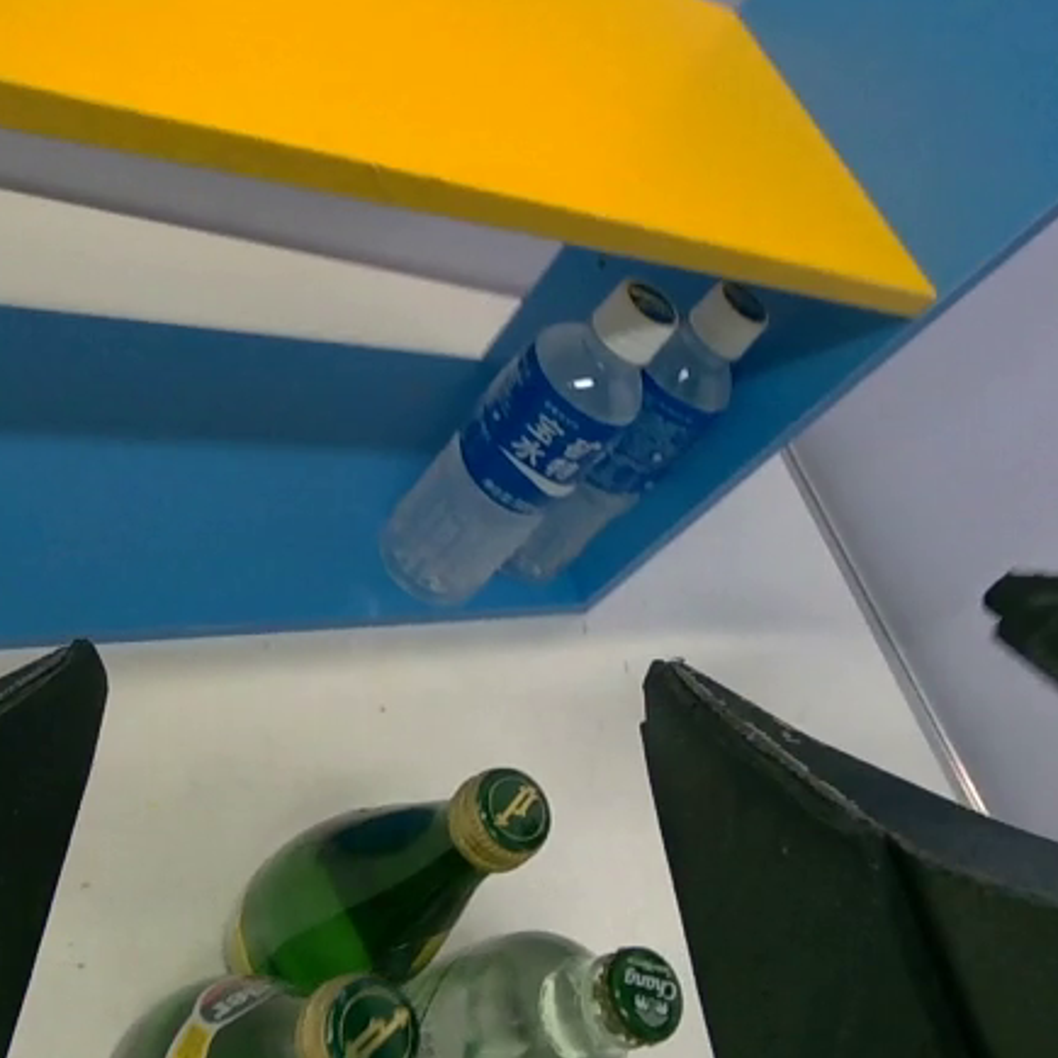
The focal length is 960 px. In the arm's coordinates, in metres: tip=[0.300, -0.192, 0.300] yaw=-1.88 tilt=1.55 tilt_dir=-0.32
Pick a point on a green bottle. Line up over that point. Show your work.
Green bottle: pixel (366, 891)
Where the gripper would land: (40, 1028)
Offset right in the image: about 0.076 m
Offset up in the image: about 0.029 m
Image right, in the arm's axes = (cos(yaw), sin(yaw)) = (cos(-1.88), sin(-1.88)) = (-0.304, -0.953)
Image up, in the arm's axes = (-sin(yaw), cos(yaw)) = (0.953, -0.304)
Move = offset right * image right + offset up * image up = 0.076 * (-0.304, -0.953) + 0.029 * (0.953, -0.304) = (0.005, -0.081) m
New position = tip + move = (0.300, -0.192) + (0.005, -0.081) = (0.305, -0.273) m
Length of the move = sqrt(0.005^2 + (-0.081)^2) = 0.081 m
Already lined up (within 0.02 m)? 0.081 >= 0.02, so no
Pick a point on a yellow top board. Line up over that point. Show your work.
Yellow top board: pixel (582, 108)
Where the gripper would land: (40, 1028)
Offset right in the image: about 0.071 m
Offset up in the image: about 0.251 m
Image right, in the arm's axes = (cos(yaw), sin(yaw)) = (cos(-1.88), sin(-1.88)) = (-0.304, -0.953)
Image up, in the arm's axes = (-sin(yaw), cos(yaw)) = (0.953, -0.304)
Move = offset right * image right + offset up * image up = 0.071 * (-0.304, -0.953) + 0.251 * (0.953, -0.304) = (0.218, -0.144) m
New position = tip + move = (0.300, -0.192) + (0.218, -0.144) = (0.518, -0.336) m
Length of the move = sqrt(0.218^2 + (-0.144)^2) = 0.261 m
Already lined up (within 0.02 m)? 0.261 >= 0.02, so no
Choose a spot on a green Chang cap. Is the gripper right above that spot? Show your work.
Green Chang cap: pixel (640, 988)
Where the gripper would land: (40, 1028)
Offset right in the image: about 0.145 m
Offset up in the image: about -0.002 m
Image right, in the arm's axes = (cos(yaw), sin(yaw)) = (cos(-1.88), sin(-1.88)) = (-0.304, -0.953)
Image up, in the arm's axes = (-sin(yaw), cos(yaw)) = (0.953, -0.304)
Move = offset right * image right + offset up * image up = 0.145 * (-0.304, -0.953) + (-0.002) * (0.953, -0.304) = (-0.046, -0.138) m
New position = tip + move = (0.300, -0.192) + (-0.046, -0.138) = (0.254, -0.330) m
Length of the move = sqrt((-0.046)^2 + (-0.138)^2) = 0.145 m
Lined up (within 0.02 m)? 0.145 >= 0.02, so no
